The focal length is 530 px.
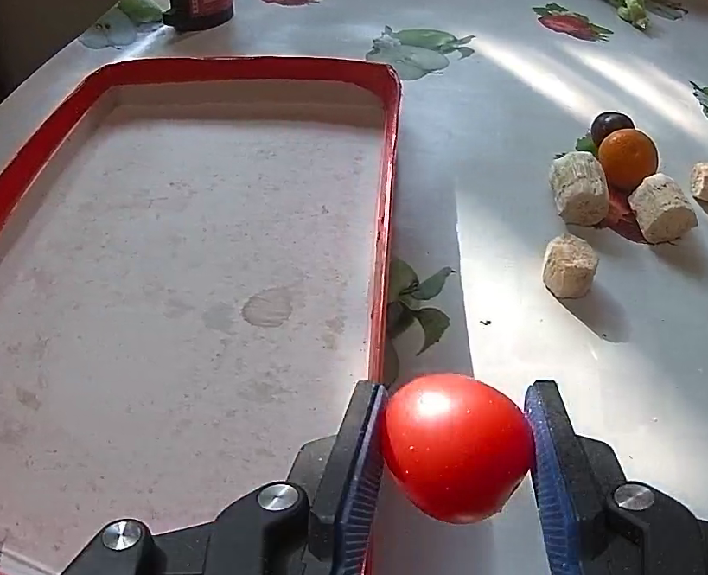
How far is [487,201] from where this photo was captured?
0.879 ft

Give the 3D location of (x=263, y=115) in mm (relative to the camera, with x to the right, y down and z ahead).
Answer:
(-58, -104, 313)

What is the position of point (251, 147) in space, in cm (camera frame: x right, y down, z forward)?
(-6.0, -7.8, 29.2)

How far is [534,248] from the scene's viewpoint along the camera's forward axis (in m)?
0.246

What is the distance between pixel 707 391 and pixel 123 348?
24.8 centimetres

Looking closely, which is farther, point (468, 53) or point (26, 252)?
point (468, 53)

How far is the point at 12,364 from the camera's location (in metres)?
0.197

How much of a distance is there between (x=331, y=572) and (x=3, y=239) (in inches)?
10.03

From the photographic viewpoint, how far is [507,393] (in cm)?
19.8

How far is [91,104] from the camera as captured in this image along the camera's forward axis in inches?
12.19

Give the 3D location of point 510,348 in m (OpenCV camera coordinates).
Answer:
(0.064, 0.025, 0.212)

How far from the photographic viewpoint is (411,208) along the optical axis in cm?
26.5

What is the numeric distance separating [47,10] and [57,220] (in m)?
1.826

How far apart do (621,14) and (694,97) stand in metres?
0.164

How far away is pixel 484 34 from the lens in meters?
0.401

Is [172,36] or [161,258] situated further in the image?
[172,36]

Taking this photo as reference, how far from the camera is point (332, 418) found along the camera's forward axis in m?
0.187

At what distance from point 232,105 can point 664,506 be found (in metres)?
0.319

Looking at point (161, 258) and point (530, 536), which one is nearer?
point (530, 536)

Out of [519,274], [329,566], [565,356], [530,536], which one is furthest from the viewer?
[519,274]

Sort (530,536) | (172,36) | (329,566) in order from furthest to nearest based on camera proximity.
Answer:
(172,36), (530,536), (329,566)

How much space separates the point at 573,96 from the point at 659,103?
7.5 cm

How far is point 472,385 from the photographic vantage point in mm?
111
